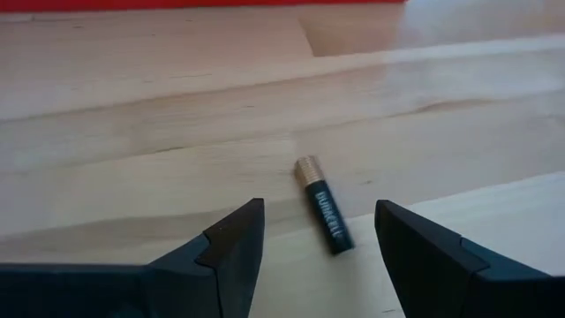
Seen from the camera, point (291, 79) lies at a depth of 160mm.
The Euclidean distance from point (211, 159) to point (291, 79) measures 64mm.
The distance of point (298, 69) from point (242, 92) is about 36mm.
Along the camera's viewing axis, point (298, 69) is 163mm out.
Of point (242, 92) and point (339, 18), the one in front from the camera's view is point (242, 92).
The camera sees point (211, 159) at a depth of 134mm.
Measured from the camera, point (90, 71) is 148mm away.
